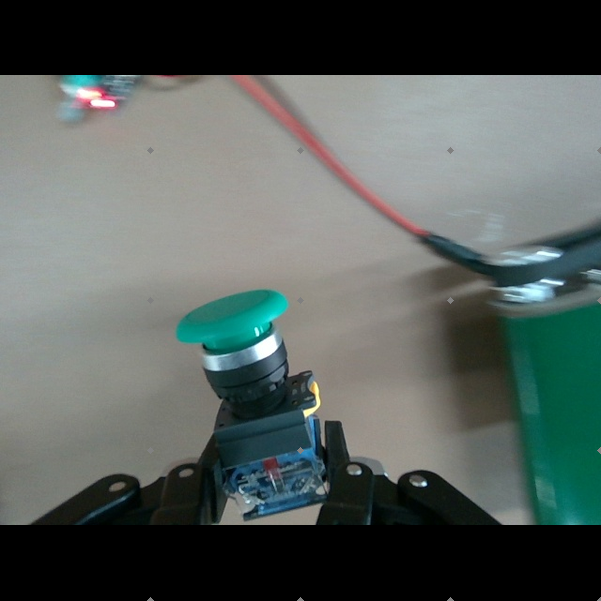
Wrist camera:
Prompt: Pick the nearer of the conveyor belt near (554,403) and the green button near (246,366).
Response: green button

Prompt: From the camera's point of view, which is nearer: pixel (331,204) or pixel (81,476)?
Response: pixel (331,204)

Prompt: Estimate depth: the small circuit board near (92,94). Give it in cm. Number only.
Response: 19.2

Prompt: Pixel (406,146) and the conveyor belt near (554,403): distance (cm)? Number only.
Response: 15.6

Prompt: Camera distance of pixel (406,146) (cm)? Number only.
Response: 20.9

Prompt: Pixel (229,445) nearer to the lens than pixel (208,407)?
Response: Yes.

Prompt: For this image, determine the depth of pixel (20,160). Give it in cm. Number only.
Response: 20.5

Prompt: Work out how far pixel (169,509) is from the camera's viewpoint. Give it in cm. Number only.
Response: 9.1

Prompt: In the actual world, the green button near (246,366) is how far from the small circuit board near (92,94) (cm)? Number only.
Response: 17.9

